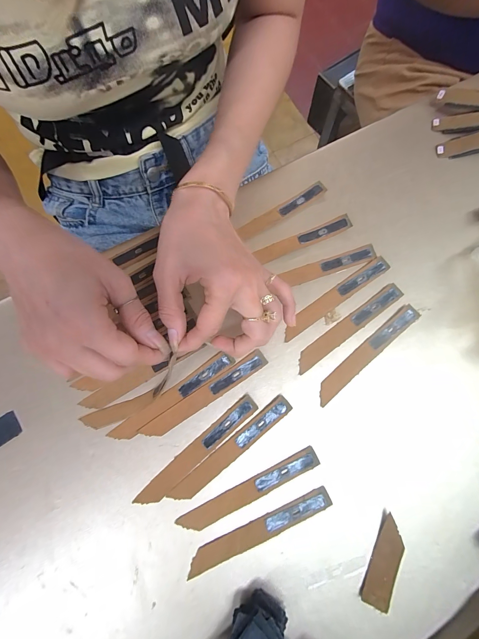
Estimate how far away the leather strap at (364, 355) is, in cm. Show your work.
Endpoints: (319, 398), (414, 308)
Real size ≈ 12.2 cm
Size in pixels = √((414 − 319)² + (398 − 308)²) = 131 px
Focal length ≈ 290 px
Depth = focal length × real size / size in pixels = 290 × 12.2 / 131 = 27.0 cm
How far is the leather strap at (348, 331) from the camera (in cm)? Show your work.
Endpoints: (298, 365), (398, 287)
Real size ≈ 12.1 cm
Size in pixels = √((398 − 298)² + (365 − 287)²) = 127 px
Depth = focal length × real size / size in pixels = 290 × 12.1 / 127 = 27.6 cm
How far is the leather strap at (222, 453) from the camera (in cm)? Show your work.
Endpoints: (174, 499), (286, 400)
Real size ≈ 13.0 cm
Size in pixels = √((286 − 174)² + (499 − 400)²) = 149 px
Depth = focal length × real size / size in pixels = 290 × 13.0 / 149 = 25.3 cm
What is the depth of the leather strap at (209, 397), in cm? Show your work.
Endpoints: (145, 435), (264, 356)
Real size ≈ 13.0 cm
Size in pixels = √((264 − 145)² + (435 − 356)²) = 143 px
Depth = focal length × real size / size in pixels = 290 × 13.0 / 143 = 26.4 cm
